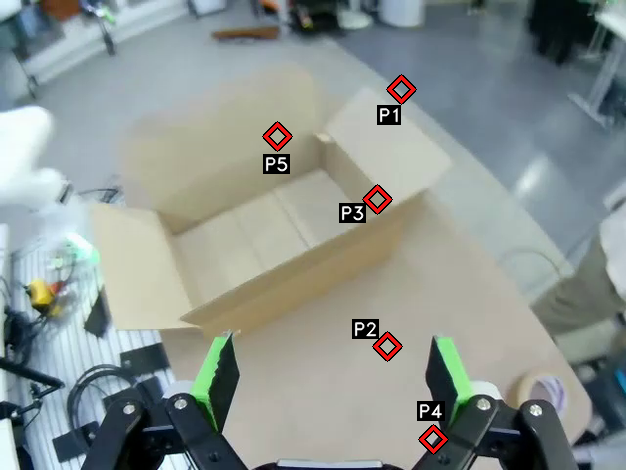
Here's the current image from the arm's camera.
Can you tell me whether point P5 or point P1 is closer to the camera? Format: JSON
{"answer": "point P5"}
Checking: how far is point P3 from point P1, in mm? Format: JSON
{"answer_mm": 2066}
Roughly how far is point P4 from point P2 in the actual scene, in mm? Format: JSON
{"answer_mm": 169}
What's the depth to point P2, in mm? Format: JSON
{"answer_mm": 547}
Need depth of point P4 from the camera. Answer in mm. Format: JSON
{"answer_mm": 460}
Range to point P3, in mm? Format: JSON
{"answer_mm": 601}
